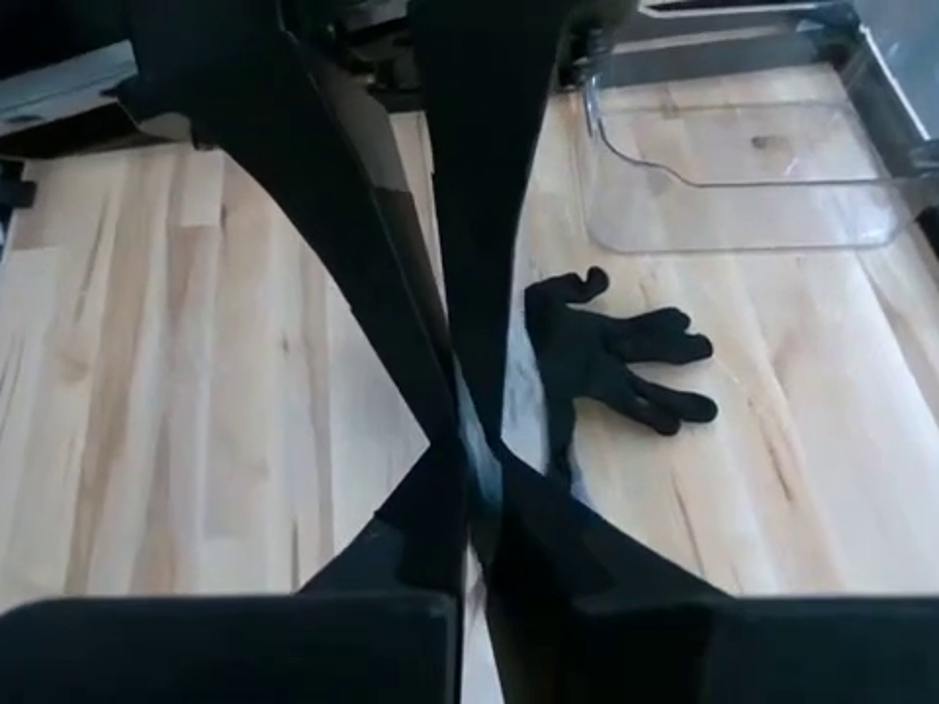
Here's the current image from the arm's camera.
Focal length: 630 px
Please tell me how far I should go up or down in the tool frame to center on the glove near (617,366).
down 0.091 metres
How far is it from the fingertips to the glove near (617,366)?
0.314 metres
